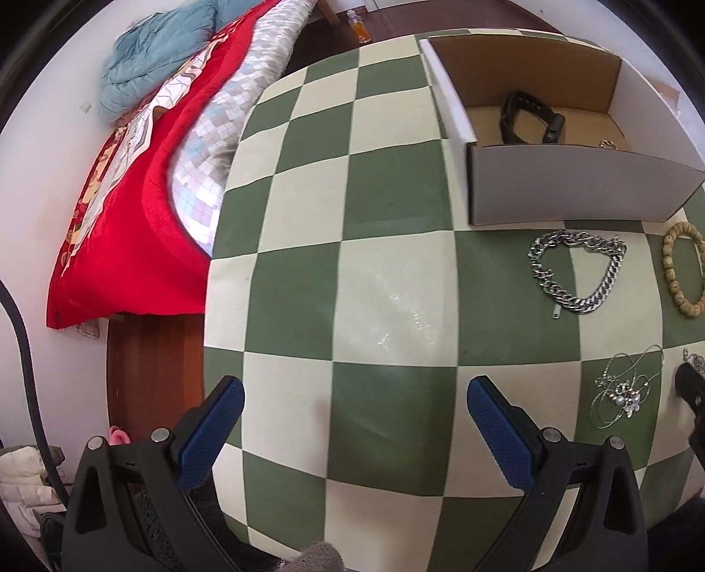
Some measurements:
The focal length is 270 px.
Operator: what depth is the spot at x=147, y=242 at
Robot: I'd say 11.6 in.
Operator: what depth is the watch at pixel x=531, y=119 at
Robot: I'd say 5.5 in.
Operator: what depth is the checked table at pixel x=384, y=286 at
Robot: I'd say 6.2 in.
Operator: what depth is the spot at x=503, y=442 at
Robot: I'd say 2.9 in.
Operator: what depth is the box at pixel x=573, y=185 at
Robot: I'd say 3.6 in.
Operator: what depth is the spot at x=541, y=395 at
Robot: I'd say 4.4 in.
